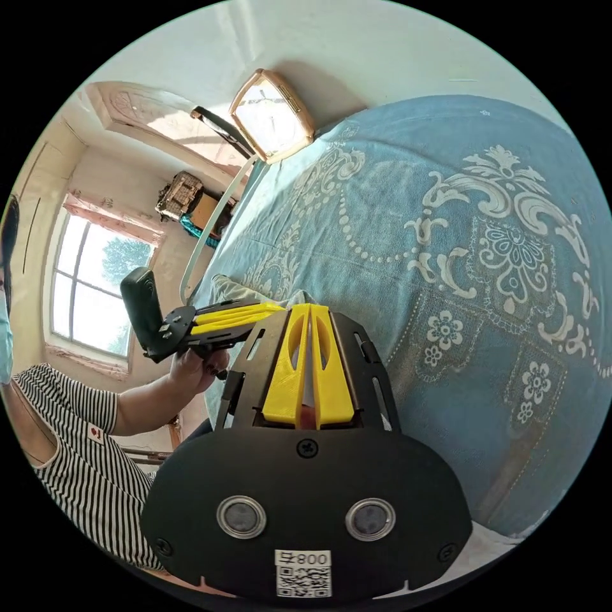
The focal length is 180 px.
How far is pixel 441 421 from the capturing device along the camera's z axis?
0.565ft

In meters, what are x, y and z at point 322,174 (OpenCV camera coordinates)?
(0.051, -0.481, 0.526)

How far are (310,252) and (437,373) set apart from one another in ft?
1.252

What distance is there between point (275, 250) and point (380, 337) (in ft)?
1.482

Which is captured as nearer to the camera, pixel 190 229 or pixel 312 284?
pixel 312 284

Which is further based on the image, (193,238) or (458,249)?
(193,238)

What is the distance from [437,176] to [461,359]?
35.3 centimetres

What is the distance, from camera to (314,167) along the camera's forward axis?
582mm

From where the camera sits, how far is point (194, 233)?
2.747 m

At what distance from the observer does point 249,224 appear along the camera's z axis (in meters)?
0.850

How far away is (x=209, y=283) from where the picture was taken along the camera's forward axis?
1014mm

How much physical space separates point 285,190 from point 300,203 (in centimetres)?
21.3

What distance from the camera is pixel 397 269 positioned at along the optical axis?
0.281 metres

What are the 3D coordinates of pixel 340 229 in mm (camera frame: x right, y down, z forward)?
(77, -194, 398)

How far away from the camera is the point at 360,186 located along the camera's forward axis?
0.386 meters

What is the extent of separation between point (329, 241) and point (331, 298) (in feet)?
0.489

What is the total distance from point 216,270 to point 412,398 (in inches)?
43.92

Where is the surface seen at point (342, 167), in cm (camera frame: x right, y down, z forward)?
(11.0, -46.0, 46.1)

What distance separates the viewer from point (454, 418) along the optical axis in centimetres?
16.2

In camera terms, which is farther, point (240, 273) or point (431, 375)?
point (240, 273)

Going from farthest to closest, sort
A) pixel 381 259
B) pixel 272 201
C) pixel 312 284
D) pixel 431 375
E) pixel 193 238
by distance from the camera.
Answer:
1. pixel 193 238
2. pixel 272 201
3. pixel 312 284
4. pixel 381 259
5. pixel 431 375

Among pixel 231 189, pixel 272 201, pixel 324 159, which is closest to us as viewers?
pixel 324 159

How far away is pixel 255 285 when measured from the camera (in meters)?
0.602
